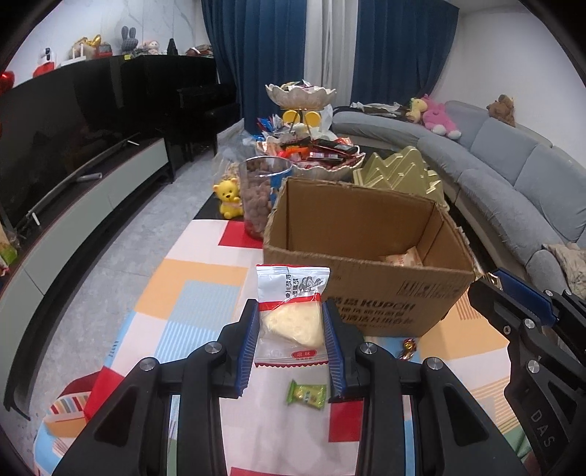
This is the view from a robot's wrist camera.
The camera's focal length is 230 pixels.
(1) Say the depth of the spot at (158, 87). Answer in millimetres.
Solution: That's 1206 mm.
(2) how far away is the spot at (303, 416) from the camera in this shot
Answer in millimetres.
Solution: I'd estimate 210 mm.
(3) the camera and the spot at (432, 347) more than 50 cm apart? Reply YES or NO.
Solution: NO
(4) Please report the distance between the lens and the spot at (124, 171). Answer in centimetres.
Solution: That's 101.2 cm.
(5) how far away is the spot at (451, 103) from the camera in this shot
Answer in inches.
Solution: 68.3 in.
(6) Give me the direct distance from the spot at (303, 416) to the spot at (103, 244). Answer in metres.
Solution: Looks like 1.405 m.
